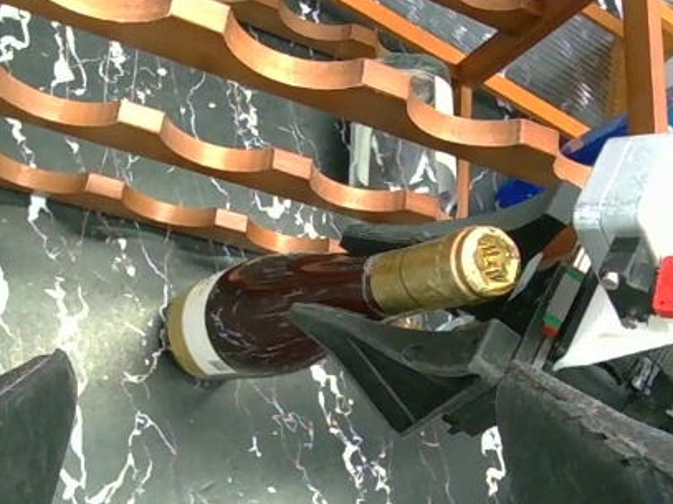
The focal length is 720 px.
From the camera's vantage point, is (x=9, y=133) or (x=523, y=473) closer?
(x=523, y=473)

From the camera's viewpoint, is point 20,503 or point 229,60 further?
point 229,60

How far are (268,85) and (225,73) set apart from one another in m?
0.021

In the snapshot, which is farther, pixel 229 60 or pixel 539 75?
pixel 539 75

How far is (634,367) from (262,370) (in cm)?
20.3

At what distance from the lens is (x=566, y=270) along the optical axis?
26.9cm

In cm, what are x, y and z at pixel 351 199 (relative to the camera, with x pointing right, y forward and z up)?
(0.9, 47.9, 3.5)

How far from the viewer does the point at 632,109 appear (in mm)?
486

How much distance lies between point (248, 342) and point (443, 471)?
29.9 centimetres

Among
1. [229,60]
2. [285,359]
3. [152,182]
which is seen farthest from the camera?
[152,182]

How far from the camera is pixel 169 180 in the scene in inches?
22.26

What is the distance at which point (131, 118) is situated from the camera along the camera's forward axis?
15.76 inches

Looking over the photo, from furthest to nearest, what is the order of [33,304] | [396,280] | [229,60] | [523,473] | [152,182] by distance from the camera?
[152,182] → [33,304] → [229,60] → [396,280] → [523,473]

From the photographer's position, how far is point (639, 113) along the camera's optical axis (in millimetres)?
479

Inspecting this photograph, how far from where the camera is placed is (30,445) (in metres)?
0.120

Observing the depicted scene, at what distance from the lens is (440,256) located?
29.0 centimetres

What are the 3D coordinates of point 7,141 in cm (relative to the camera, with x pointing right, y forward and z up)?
(-24.3, 51.4, 8.2)

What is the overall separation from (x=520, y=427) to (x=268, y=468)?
438 mm

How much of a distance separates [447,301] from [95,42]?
16.12 inches

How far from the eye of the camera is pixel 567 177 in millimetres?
420

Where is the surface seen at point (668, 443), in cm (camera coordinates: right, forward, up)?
(4.3, 9.5, -2.5)

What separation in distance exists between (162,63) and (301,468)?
348 millimetres

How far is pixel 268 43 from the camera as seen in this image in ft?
2.116
